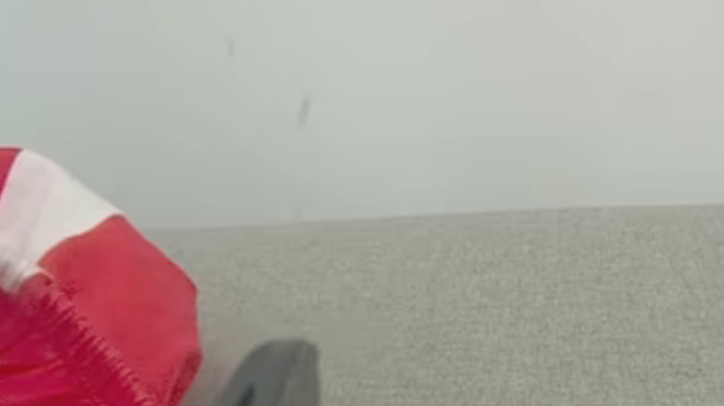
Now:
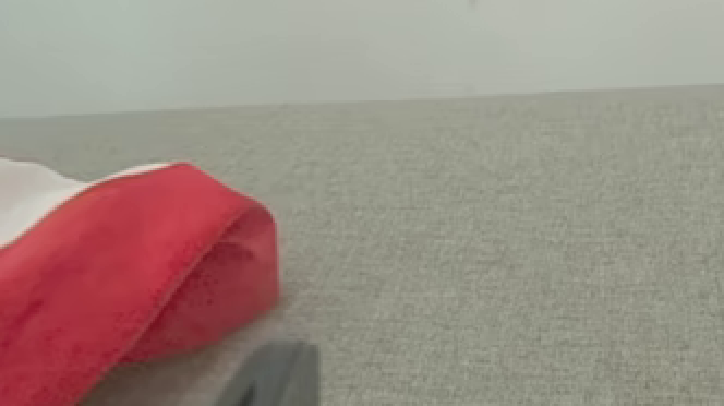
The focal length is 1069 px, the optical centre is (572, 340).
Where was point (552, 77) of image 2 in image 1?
[382, 193]
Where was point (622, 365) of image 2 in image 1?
out of view
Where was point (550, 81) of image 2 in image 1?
[380, 198]
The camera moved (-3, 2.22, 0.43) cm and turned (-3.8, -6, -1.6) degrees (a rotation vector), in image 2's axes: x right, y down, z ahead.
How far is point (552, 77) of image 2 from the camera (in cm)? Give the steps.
Same point in image 1: (382, 193)
Lens distortion: small
Without the rotation = (382, 193) rotated by (3.8, 6, 1.6) degrees = (499, 119)
Shift in x = 499 - 552 = -53 px
Pixels from centre = 499 - 572 = -73 px
Depth = (focal length * move right - pixels from centre * move ahead) / shift = (1069 * (-3) - (-73) * 0.43) / (-53) = (-3207 - (-31.39)) / (-53) = -3175.61 / (-53) = 59.9 cm
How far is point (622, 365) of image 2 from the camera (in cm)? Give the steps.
Same point in image 1: out of view, so can't triangulate
Estimated depth ≈ 26.0 cm
